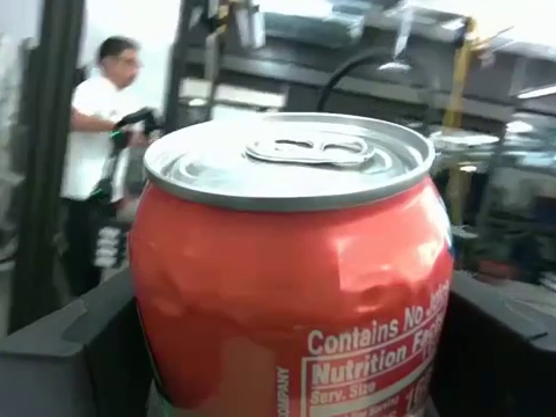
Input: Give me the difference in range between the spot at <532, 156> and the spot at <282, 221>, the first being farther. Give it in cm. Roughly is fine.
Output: 402 centimeters
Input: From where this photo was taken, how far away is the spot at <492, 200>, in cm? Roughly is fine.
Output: 429 centimeters
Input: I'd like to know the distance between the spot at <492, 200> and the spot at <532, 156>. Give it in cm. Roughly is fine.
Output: 58 centimeters
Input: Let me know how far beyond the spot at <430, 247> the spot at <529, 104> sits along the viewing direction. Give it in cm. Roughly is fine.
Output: 394 centimeters
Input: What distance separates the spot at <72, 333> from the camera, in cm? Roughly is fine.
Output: 6 centimeters
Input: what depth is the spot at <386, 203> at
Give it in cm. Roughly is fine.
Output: 6 centimeters
